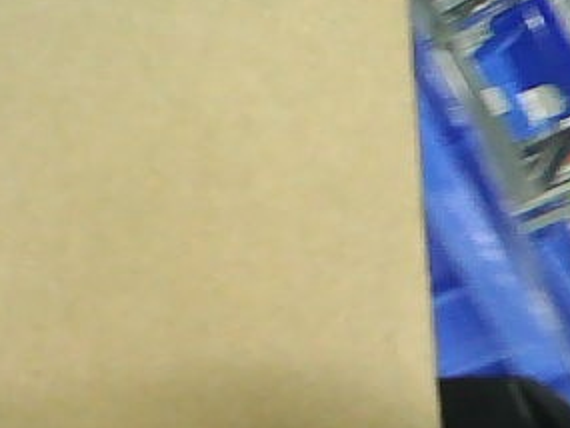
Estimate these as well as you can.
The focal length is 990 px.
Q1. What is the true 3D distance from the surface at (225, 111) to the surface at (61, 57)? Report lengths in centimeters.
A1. 1.7 cm

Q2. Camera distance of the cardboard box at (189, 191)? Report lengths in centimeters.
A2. 9.6 cm

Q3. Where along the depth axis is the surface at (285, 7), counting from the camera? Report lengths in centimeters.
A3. 10.0 cm

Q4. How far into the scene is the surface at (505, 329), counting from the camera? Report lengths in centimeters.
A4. 30.7 cm

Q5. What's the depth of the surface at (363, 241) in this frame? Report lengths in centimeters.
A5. 9.9 cm

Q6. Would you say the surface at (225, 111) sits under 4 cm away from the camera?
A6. no

